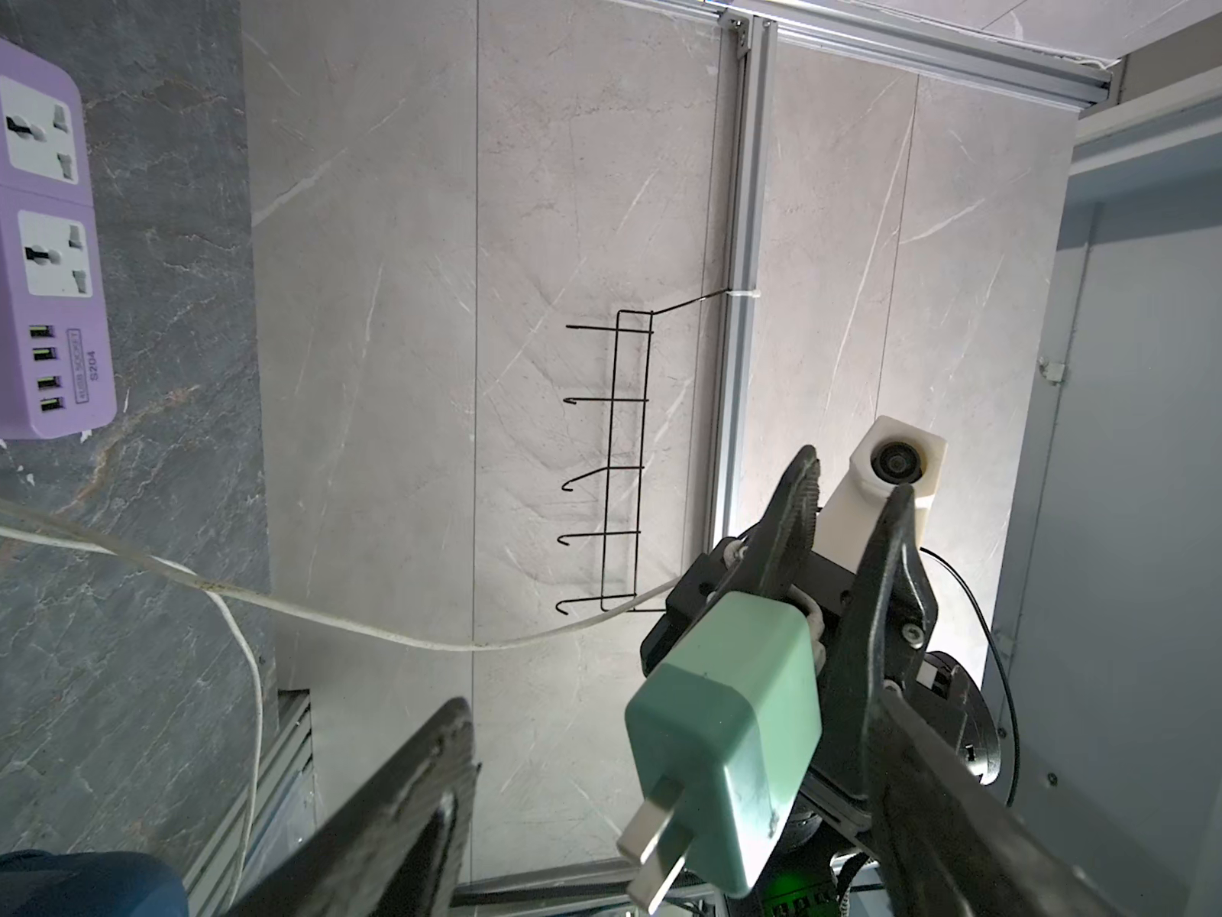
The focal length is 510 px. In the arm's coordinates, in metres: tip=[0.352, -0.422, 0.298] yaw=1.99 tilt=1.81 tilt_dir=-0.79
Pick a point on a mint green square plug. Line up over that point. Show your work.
Mint green square plug: at (724, 714)
Spot straight below the gripper: (671, 729)
Gap right in the picture: about -0.004 m
Gap up in the picture: about 0.002 m
Picture right, in the arm's axes = (cos(yaw), sin(yaw)) = (cos(1.99), sin(1.99)) = (-0.407, 0.913)
Picture up, in the arm's axes = (-sin(yaw), cos(yaw)) = (-0.913, -0.407)
Move = gap right * picture right + gap up * picture up = -0.004 * (-0.407, 0.913) + 0.002 * (-0.913, -0.407) = (0.000, -0.004) m
Goal = tip + move = (0.352, -0.422) + (0.000, -0.004) = (0.352, -0.426) m
Length of the move = sqrt(0.000^2 + (-0.004)^2) = 0.004 m
Lined up before the move (within 0.02 m)? 0.004 < 0.02, so yes
